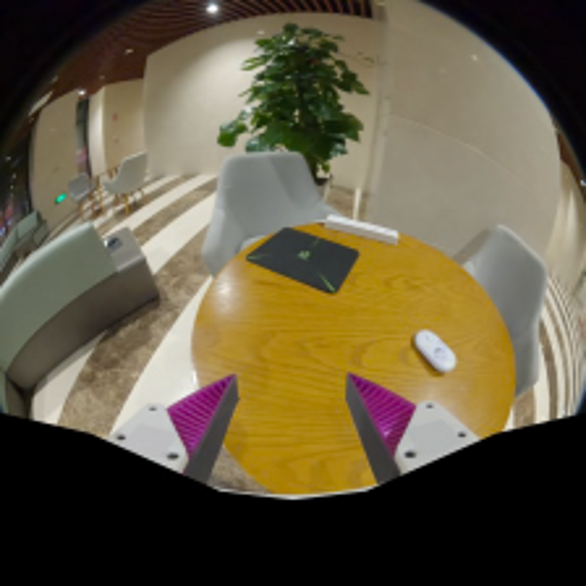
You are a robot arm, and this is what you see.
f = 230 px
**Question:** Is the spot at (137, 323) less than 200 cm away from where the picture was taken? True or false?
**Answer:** true

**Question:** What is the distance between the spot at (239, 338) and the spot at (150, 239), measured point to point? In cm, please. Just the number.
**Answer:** 230.6

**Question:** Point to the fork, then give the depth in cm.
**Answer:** not in the image

